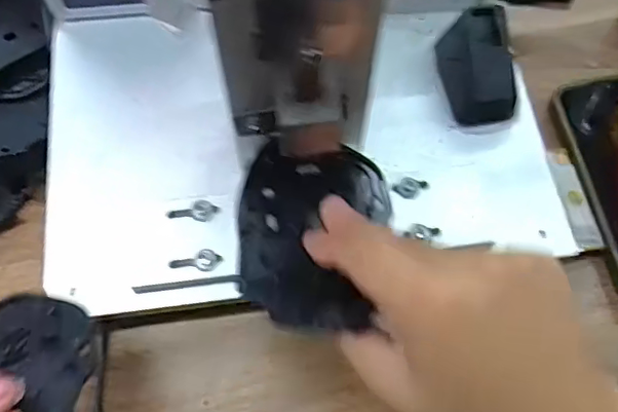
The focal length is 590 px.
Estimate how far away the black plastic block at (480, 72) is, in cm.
37.1
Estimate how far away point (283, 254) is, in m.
0.28
